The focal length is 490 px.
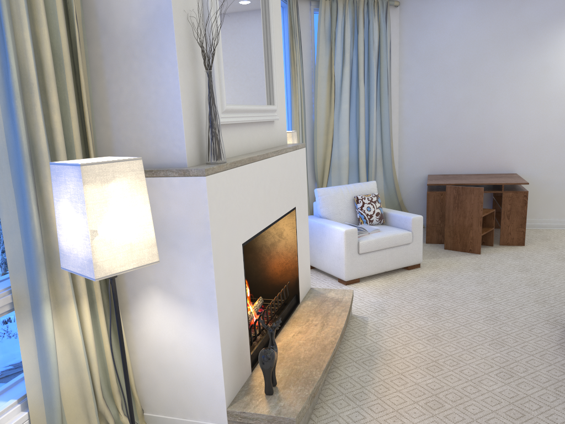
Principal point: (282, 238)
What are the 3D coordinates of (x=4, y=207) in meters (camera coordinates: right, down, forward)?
(-0.85, -0.09, 1.49)

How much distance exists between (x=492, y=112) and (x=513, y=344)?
3194 millimetres

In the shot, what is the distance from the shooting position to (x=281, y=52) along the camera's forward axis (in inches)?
114

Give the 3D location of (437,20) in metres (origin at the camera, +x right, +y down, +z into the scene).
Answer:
(1.60, -2.25, 5.06)

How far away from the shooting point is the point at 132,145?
1.86 metres

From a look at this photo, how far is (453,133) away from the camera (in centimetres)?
528

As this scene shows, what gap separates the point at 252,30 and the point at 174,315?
144 centimetres

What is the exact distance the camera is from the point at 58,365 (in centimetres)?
167

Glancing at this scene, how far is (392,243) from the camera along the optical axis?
12.9 feet

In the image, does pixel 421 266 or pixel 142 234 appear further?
pixel 421 266

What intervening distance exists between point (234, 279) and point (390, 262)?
7.31 ft

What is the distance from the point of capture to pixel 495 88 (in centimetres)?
506

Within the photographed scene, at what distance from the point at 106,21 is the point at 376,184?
3018 mm

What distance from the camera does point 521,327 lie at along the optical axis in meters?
2.94

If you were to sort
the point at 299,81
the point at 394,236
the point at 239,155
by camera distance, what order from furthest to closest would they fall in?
the point at 299,81
the point at 394,236
the point at 239,155

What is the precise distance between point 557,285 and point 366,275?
1.38 m

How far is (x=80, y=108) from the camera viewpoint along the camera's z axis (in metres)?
1.72

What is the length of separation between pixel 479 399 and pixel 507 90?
387 cm

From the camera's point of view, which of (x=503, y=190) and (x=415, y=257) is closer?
(x=415, y=257)

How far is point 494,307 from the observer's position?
3247 mm

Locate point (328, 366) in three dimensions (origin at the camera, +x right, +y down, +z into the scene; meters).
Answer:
(0.22, 0.60, 2.31)

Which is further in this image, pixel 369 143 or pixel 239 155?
pixel 369 143

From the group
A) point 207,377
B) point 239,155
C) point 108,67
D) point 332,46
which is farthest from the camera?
point 332,46
